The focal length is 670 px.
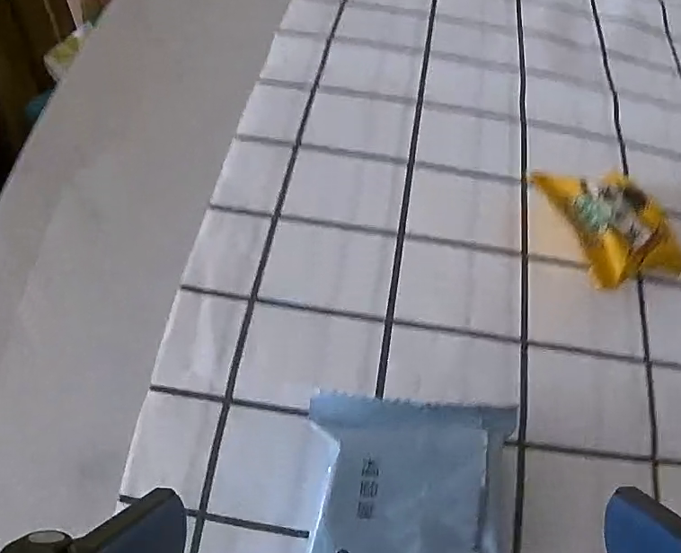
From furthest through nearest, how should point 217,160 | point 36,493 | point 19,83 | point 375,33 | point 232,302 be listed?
point 19,83, point 375,33, point 217,160, point 232,302, point 36,493

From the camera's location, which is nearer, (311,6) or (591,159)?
(591,159)

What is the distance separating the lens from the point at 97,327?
8.70 inches

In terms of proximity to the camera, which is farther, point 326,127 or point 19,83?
point 19,83

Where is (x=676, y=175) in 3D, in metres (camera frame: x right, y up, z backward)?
(0.150, 0.048, -0.275)

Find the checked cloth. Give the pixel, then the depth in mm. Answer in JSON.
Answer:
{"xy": [584, 33], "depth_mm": 335}

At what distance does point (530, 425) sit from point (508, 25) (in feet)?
0.73

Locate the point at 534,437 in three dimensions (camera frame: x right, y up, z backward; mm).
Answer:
(61, -51, -202)

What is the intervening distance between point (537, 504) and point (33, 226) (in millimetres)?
210

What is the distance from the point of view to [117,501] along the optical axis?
0.19 metres

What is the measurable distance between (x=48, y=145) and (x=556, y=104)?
0.23m

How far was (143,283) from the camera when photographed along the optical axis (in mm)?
232

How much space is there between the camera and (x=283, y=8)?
1.090ft

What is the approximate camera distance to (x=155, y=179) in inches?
10.24

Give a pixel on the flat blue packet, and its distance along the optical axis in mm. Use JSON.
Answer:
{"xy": [399, 534], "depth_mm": 166}

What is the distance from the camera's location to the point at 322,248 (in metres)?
0.24

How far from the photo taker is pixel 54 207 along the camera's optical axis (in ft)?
0.83

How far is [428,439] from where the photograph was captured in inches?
6.89

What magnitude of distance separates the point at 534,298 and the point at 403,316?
0.05m
